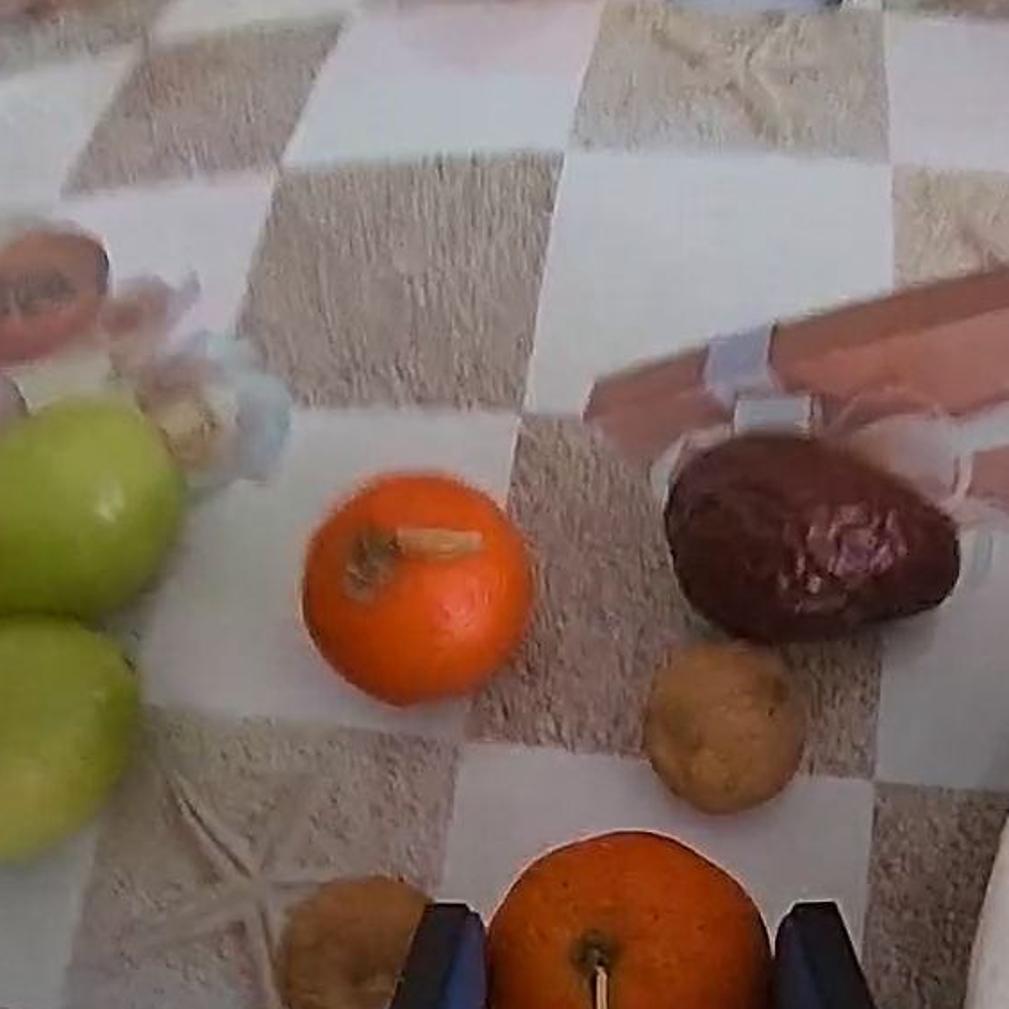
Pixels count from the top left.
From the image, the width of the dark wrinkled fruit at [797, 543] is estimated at 28 millimeters.
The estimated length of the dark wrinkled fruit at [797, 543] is 42 millimeters.
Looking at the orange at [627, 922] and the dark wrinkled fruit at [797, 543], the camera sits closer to the orange.
